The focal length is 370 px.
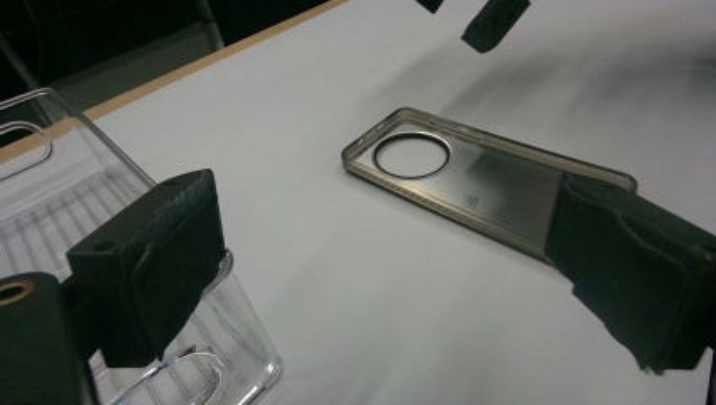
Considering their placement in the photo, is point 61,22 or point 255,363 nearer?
point 255,363

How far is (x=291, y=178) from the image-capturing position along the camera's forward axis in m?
0.268

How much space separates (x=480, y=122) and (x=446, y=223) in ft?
0.380

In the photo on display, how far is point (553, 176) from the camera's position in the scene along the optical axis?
0.234 m

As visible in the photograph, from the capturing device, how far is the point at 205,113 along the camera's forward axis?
36.3 cm

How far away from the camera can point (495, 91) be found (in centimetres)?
32.4

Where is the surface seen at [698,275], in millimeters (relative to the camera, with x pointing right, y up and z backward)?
(53, -11, -57)

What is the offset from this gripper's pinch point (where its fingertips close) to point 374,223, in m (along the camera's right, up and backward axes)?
(0.000, -0.011, -0.112)

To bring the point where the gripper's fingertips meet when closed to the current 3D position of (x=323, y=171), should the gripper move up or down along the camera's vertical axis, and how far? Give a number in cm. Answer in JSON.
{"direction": "up", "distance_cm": 2.5}

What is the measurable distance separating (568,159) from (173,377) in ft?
0.852

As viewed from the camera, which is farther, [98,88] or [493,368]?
[98,88]

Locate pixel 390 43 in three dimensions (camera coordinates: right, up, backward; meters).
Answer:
(0.040, 0.193, -0.441)

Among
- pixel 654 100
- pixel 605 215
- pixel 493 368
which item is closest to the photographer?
pixel 605 215

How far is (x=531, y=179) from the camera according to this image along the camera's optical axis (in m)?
0.234

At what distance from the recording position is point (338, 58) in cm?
42.6

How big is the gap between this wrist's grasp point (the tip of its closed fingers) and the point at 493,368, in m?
0.092

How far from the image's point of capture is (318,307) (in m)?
0.185

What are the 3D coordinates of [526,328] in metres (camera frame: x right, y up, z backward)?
(0.076, -0.056, -0.164)

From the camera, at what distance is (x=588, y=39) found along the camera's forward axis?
0.381 metres

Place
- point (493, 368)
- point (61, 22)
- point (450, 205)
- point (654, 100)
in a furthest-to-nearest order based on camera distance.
point (61, 22)
point (654, 100)
point (450, 205)
point (493, 368)

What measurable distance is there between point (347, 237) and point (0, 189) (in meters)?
0.308

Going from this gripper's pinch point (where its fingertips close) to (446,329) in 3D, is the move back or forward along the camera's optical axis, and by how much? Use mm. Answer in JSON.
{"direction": "forward", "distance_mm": 56}

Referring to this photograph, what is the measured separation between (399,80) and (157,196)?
321 mm

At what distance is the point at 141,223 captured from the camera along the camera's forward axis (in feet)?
0.224

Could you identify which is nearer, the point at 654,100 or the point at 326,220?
the point at 326,220

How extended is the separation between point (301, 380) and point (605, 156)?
0.235 m

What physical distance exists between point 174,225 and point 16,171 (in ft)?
1.198
